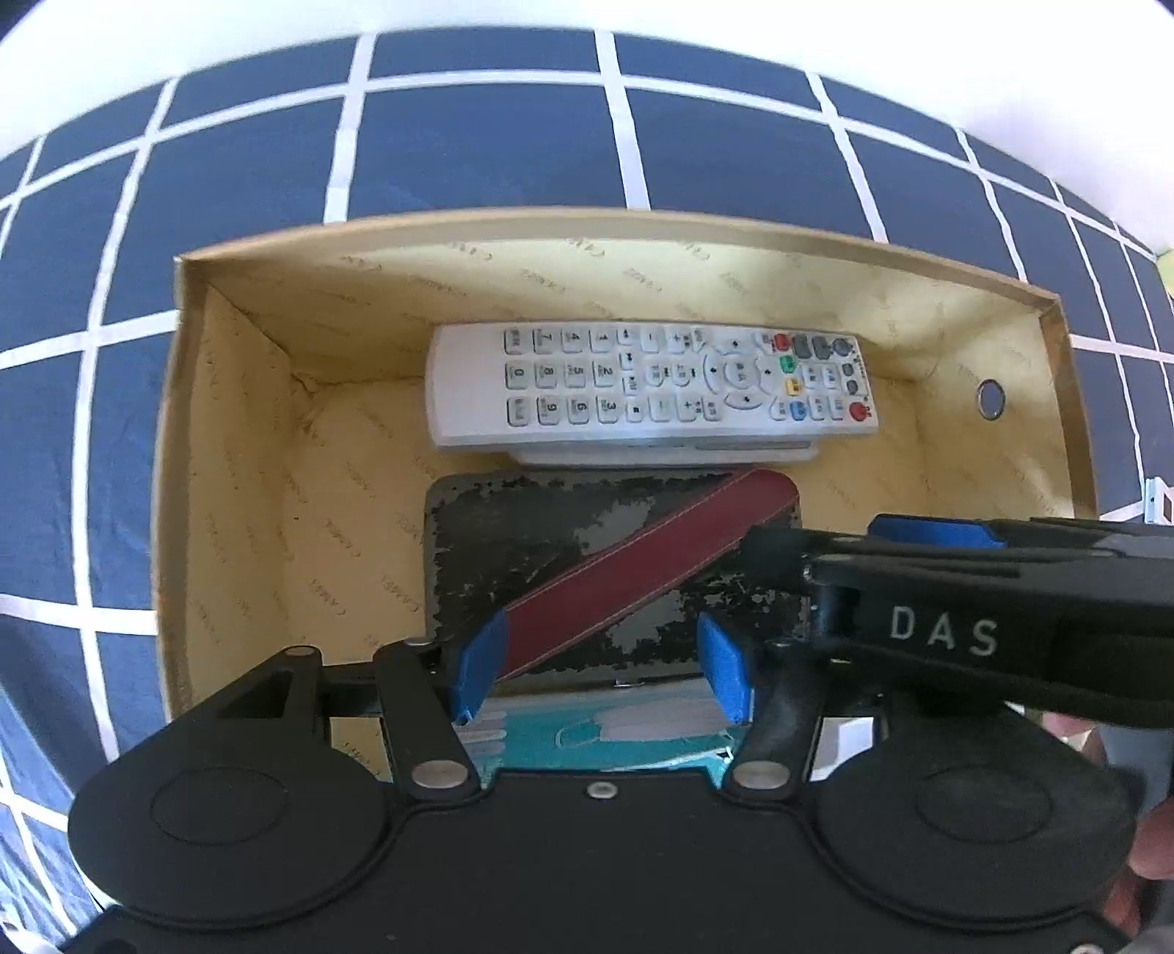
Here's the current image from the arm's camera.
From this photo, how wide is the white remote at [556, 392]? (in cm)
5.2 centimeters
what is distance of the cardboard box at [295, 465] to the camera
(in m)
0.203 meters
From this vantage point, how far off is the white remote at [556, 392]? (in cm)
18.1 centimeters
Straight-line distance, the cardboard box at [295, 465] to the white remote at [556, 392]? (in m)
0.117 meters
